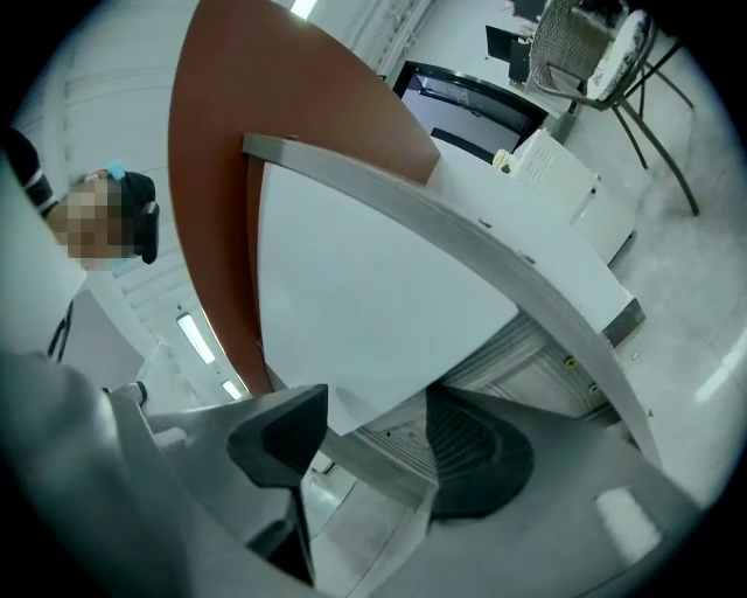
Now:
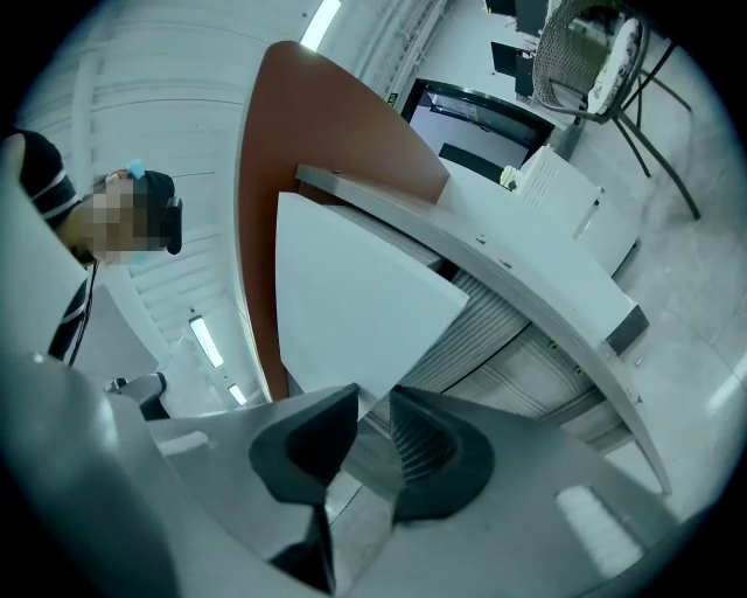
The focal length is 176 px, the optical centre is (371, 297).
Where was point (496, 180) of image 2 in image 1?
[490, 163]
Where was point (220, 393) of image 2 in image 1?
[213, 389]
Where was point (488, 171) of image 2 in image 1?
[479, 154]
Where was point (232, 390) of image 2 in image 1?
[226, 386]
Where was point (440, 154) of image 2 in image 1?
[431, 134]
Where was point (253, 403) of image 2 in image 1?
[242, 398]
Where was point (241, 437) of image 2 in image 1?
on the gripper
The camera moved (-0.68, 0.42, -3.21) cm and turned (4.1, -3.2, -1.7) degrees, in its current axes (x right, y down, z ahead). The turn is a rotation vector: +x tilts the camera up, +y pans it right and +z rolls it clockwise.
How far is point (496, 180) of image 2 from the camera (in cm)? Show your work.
In image 1: (490, 163)
Lens distortion: too large to triangulate
Depth by eye ≈ 380.0 cm
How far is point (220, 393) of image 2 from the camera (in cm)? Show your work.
In image 1: (213, 389)
Lens distortion: too large to triangulate
Depth by eye ≈ 296.2 cm
